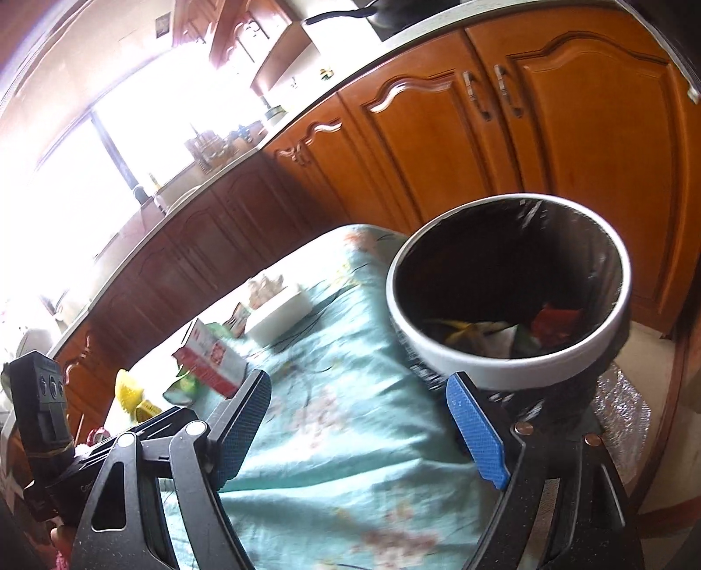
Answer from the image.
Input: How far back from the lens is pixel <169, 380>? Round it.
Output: 40 cm
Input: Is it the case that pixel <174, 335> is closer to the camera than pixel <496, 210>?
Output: No
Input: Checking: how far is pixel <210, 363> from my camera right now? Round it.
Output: 25 cm
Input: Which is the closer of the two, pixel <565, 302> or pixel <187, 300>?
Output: Pixel <565, 302>
